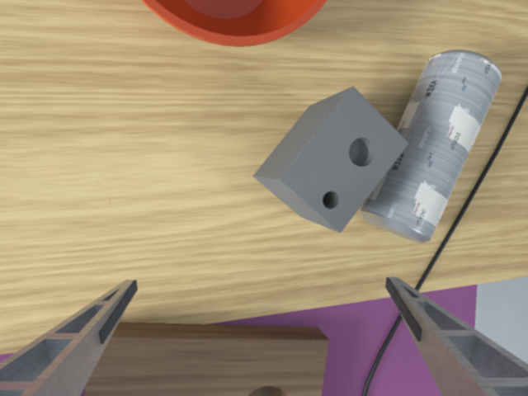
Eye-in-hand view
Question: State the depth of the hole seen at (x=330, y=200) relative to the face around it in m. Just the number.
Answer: 0.02

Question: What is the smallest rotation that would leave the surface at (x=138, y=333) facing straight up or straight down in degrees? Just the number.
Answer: 89

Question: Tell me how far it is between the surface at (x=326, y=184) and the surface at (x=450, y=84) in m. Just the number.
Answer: 0.12

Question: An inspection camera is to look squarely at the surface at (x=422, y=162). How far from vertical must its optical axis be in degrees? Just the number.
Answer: 34

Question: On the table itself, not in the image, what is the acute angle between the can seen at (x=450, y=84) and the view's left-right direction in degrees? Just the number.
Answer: 65

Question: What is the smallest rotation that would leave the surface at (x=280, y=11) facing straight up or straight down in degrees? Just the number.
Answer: 54

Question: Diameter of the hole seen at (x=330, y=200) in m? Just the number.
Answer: 0.01

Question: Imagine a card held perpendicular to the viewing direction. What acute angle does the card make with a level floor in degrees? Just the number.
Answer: 15

